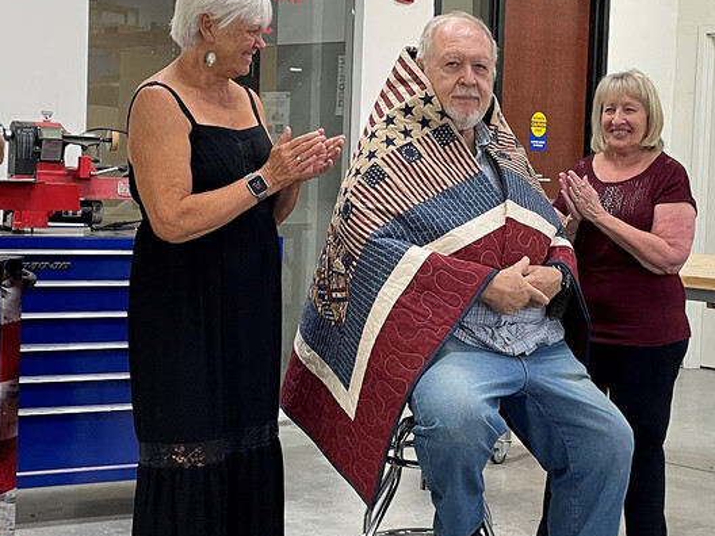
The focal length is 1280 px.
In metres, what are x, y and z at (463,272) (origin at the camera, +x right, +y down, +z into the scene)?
(0.25, 0.01, 3.00)

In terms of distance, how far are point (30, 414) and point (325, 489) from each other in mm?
1278

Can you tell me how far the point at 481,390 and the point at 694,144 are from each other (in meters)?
6.10

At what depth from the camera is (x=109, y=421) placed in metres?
4.32

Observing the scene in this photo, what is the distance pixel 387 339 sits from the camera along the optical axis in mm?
3038

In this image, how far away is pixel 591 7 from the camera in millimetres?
8077

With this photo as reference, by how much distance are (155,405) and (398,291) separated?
66 cm

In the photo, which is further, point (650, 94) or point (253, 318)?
point (650, 94)

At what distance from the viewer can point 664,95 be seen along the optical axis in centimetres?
860

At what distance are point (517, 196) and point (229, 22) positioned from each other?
891 mm

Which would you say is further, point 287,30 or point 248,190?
point 287,30

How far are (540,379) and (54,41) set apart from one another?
300 cm

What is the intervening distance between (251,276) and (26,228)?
1748mm

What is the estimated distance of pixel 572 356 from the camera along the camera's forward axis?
3221 millimetres

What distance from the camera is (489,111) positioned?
10.9ft

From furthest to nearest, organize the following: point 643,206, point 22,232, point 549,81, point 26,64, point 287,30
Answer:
point 549,81, point 287,30, point 26,64, point 22,232, point 643,206

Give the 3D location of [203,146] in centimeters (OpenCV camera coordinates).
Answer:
(-33, -26, 278)

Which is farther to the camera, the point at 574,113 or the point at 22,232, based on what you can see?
the point at 574,113

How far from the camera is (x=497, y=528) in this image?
14.6ft

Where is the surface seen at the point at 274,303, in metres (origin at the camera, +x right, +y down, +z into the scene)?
(-0.19, 0.08, 2.92)

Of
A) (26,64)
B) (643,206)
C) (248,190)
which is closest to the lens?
(248,190)

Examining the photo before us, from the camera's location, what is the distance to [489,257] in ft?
10.3

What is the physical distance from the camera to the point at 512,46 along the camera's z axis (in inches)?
296
